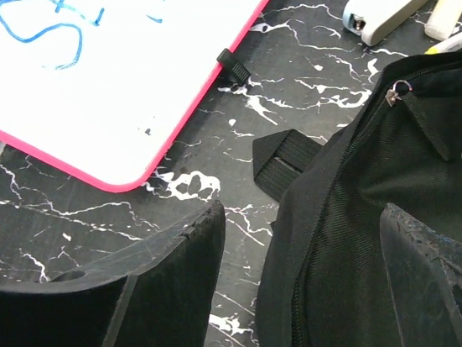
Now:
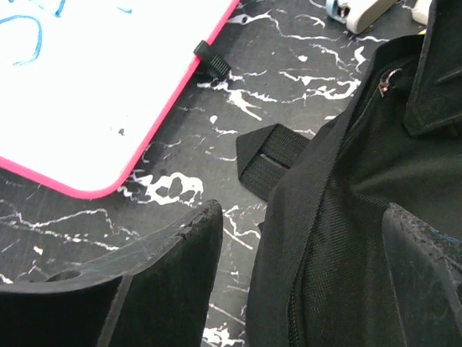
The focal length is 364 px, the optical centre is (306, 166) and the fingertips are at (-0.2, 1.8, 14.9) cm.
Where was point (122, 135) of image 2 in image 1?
[148, 135]
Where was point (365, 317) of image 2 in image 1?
[366, 312]
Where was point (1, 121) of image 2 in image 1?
[42, 118]
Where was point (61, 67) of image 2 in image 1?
[97, 71]
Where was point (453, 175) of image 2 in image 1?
[461, 184]
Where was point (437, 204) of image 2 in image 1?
[445, 210]
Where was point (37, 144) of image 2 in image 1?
[72, 140]
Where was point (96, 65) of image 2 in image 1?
[128, 69]
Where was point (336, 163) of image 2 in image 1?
[340, 170]
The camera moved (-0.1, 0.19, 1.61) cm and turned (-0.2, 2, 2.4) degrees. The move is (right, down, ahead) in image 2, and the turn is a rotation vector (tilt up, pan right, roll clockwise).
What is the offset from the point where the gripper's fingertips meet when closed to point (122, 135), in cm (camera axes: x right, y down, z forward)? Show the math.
Match in image 1: (148, 135)
Lens distortion: small
Corrected for the turn = (148, 135) rotated by (0.2, -2, -2.4) degrees = (131, 140)
Parallax in x = 131 − 122 = 9 px, too small to triangulate
Depth ≈ 25.4 cm
Right of the camera ≈ -13.0 cm
Down from the camera ≈ -2.2 cm
Offset = (right, down, depth) − fingertips = (-13.0, -2.2, 25.4) − (-0.2, 1.8, 14.9) = (-12.8, -4.0, 10.5) cm
Between the fingers? no
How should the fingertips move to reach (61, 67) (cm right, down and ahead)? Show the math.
Match in image 1: (97, 71)
Lens distortion: small
Corrected for the turn = (97, 71) rotated by (0.2, -2, -2.4) degrees = (76, 77)
Parallax in x = 76 − 61 = 15 px
Pixels from centre = 76 − 306 = -230 px
Depth = (focal length × move right − pixels from centre × move ahead) ÷ parallax = (364 × (-0.1) − (-230) × 1.61) ÷ 15 = (-36.4 − (-370.3)) ÷ 15 = 333.9 ÷ 15 = 22.3 cm
Right of the camera ≈ -15.3 cm
Down from the camera ≈ -6.1 cm
Offset = (right, down, depth) − fingertips = (-15.3, -6.1, 22.3) − (-0.2, 1.8, 14.9) = (-15.1, -7.9, 7.4) cm
Between the fingers? no
